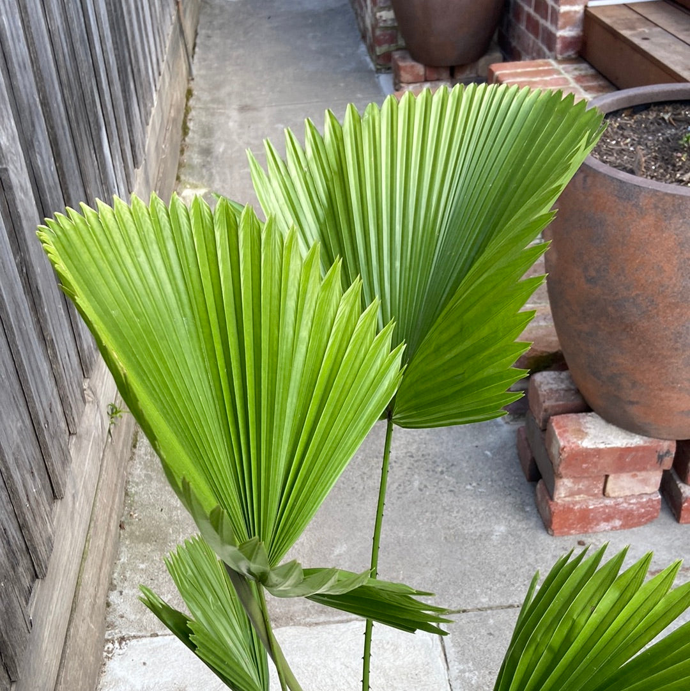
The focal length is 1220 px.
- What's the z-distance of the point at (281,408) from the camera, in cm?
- 120.9 cm
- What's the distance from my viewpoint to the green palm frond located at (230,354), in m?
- 1.202 m
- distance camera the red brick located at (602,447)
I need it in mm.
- 2143 mm
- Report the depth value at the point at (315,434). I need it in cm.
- 121.2 cm
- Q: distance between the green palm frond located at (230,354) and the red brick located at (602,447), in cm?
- 111.1 cm
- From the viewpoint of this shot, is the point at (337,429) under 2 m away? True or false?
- True
